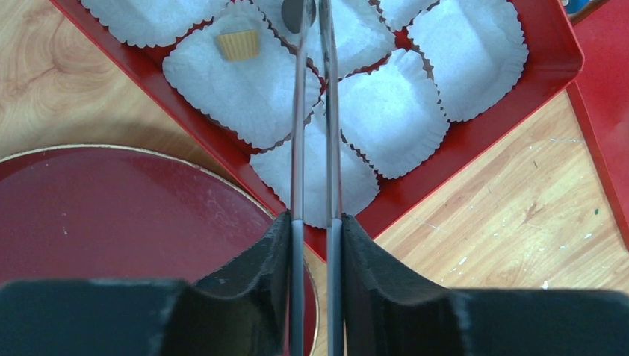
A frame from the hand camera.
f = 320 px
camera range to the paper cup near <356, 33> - 211 mm
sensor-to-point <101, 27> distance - 181 mm
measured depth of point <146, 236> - 255 mm
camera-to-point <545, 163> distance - 270 mm
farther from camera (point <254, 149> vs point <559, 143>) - point <559, 143>
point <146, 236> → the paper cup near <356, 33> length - 218 mm
